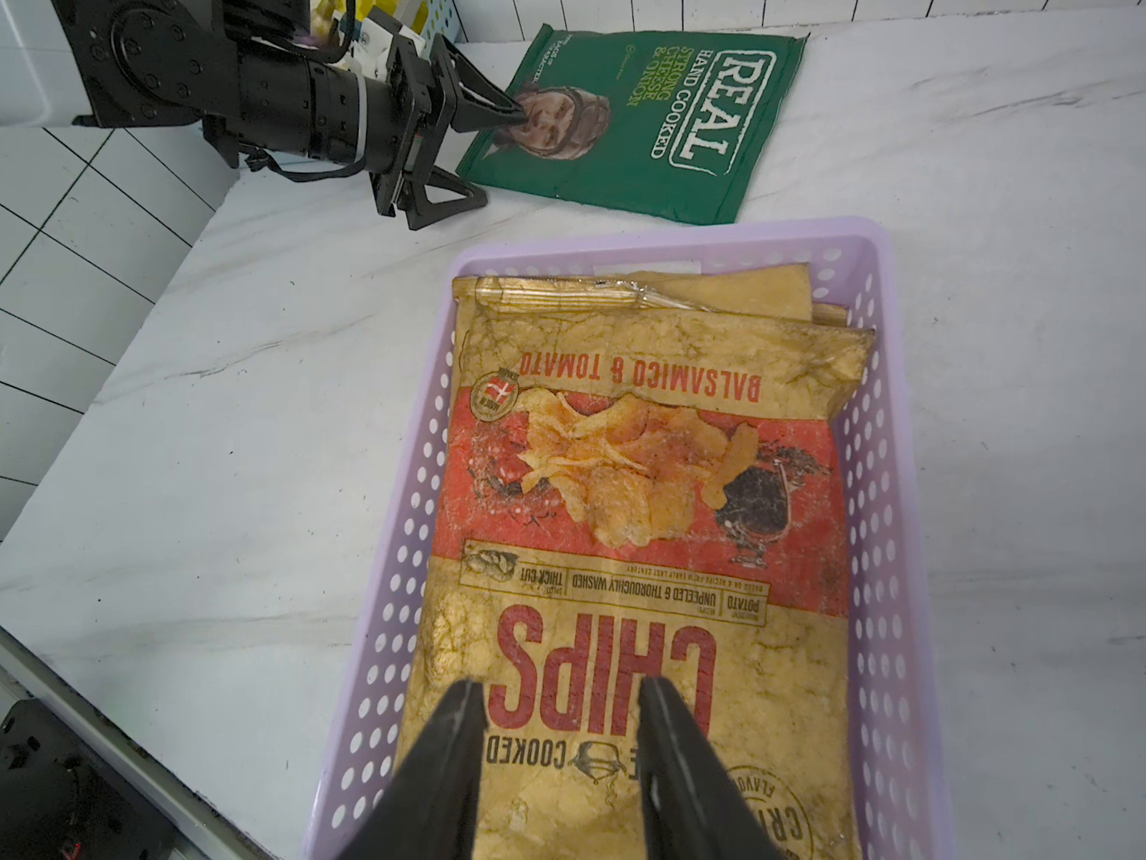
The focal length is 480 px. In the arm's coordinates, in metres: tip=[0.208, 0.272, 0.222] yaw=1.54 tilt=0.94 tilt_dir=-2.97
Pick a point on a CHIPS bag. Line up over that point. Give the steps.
CHIPS bag: pixel (634, 484)
Spot straight below the gripper: (657, 687)
Gap right in the image ≈ 0.001 m
Gap up in the image ≈ 0.090 m
Image right, in the arm's axes = (cos(yaw), sin(yaw)) = (cos(1.54), sin(1.54)) = (0.031, 1.000)
Image up, in the arm's axes = (-sin(yaw), cos(yaw)) = (-1.000, 0.031)
Move = gap right * image right + gap up * image up = 0.001 * (0.031, 1.000) + 0.090 * (-1.000, 0.031) = (-0.090, 0.004) m
Goal = tip + move = (0.208, 0.272) + (-0.090, 0.004) = (0.118, 0.276) m
Length of the move = sqrt((-0.090)^2 + 0.004^2) = 0.090 m
Already lined up (within 0.02 m)? 0.090 >= 0.02, so no
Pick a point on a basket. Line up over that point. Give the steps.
Basket: pixel (675, 251)
Spot straight below the gripper: (657, 687)
Gap right in the image ≈ 0.034 m
Gap up in the image ≈ 0.221 m
Image right, in the arm's axes = (cos(yaw), sin(yaw)) = (cos(1.54), sin(1.54)) = (0.031, 1.000)
Image up, in the arm's axes = (-sin(yaw), cos(yaw)) = (-1.000, 0.031)
Move = gap right * image right + gap up * image up = 0.034 * (0.031, 1.000) + 0.221 * (-1.000, 0.031) = (-0.220, 0.041) m
Goal = tip + move = (0.208, 0.272) + (-0.220, 0.041) = (-0.012, 0.313) m
Length of the move = sqrt((-0.220)^2 + 0.041^2) = 0.224 m
Already lined up (within 0.02 m)? 0.224 >= 0.02, so no
